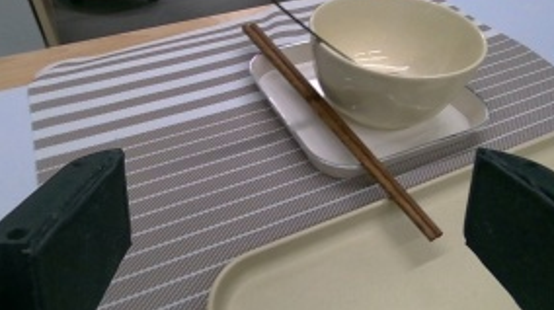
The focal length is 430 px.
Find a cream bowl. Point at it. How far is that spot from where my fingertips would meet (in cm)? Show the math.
Where the fingertips would meet: pixel (290, 174), depth: about 11.4 cm
Cream bowl: pixel (412, 43), depth: about 34.0 cm
Forward = object depth - fingertip depth = 34.0 - 11.4 = 22.6 cm
Right of the fingertips: about 11.7 cm
Down from the fingertips: about -9.0 cm
Straight-line distance = sqrt(forward^2 + right^2 + down^2) = sqrt(22.6^2 + 11.7^2 + (-9.0)^2) = 27.0 cm
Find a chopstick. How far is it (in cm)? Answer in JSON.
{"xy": [373, 166], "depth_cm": 26.1}
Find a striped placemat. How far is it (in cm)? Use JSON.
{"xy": [162, 100], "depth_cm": 34.5}
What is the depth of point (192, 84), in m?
0.360
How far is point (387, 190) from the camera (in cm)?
24.8
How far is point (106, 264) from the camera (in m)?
0.085
